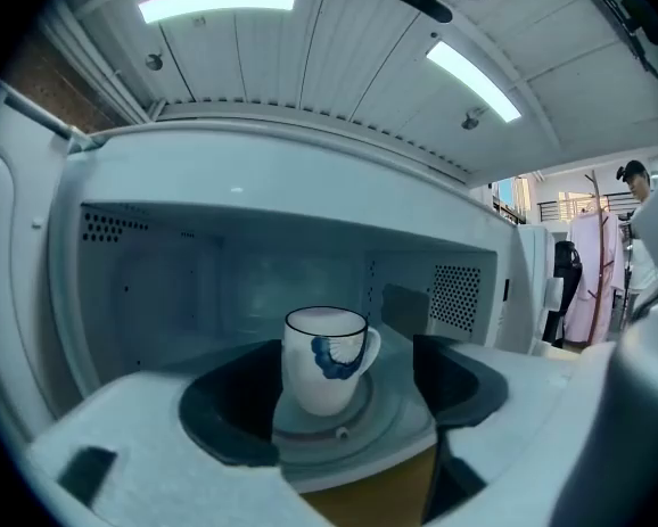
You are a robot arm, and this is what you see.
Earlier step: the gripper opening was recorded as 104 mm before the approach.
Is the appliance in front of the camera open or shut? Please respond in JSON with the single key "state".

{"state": "open"}

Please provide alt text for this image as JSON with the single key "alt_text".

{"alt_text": "Wide-angle view from a gripper reaching for a white mug with a blue design at an open microwave"}

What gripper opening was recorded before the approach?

104 mm

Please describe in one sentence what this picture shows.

A gripper with dark jaws is positioned around a white mug with a blue design at an open white microwave, with clothing hanging and a figure in a dark cap in the background at right.

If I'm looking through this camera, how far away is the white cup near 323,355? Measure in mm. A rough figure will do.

About 124 millimeters.

